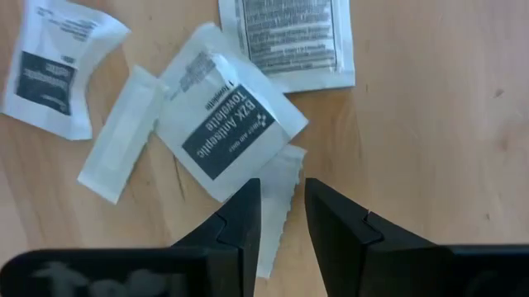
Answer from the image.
Input: Estimate the left/right move needed to align the gripper with the serrated-edged strip at (x=279, y=168).
Output: left by 4 mm
Input: As viewed from the wrist camera, by how much is the serrated-edged strip at (x=279, y=168) above or below the gripper's line?
Output: up by 8 mm
